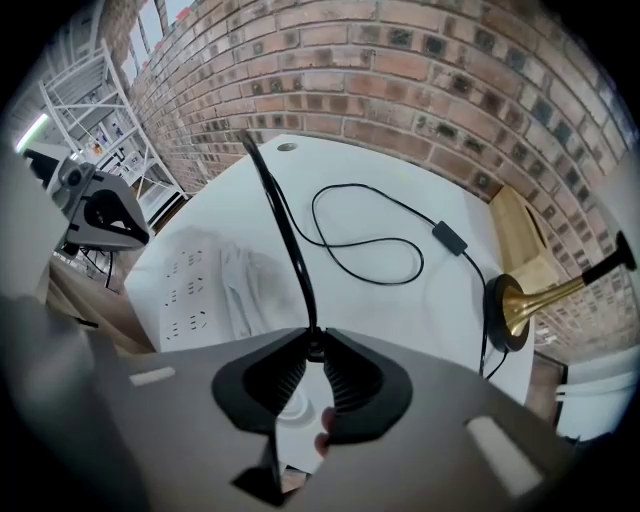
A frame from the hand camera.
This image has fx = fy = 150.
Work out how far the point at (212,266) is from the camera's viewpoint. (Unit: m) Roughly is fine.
The depth of the point at (212,266) is 0.17 m.

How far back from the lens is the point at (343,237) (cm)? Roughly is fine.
In camera coordinates, the point at (343,237) has a depth of 21 cm.

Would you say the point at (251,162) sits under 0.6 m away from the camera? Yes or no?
yes

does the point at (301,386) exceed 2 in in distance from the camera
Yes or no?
yes

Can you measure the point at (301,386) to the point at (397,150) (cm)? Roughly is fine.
The distance of the point at (301,386) from the point at (397,150) is about 50 cm.

